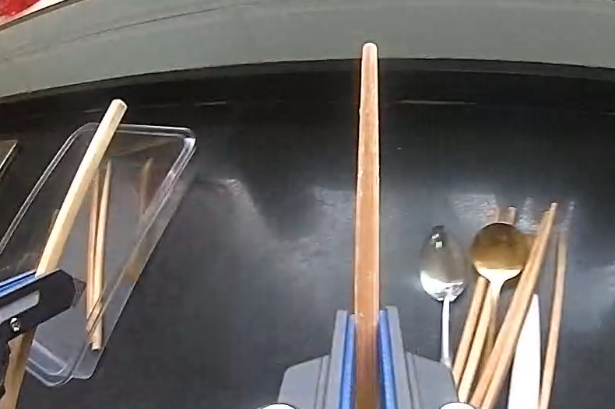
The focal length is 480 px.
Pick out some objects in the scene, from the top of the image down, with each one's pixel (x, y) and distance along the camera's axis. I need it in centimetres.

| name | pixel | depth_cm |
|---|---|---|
| metal spoon | [499, 252] | 32.7 |
| metal spoon | [444, 264] | 35.2 |

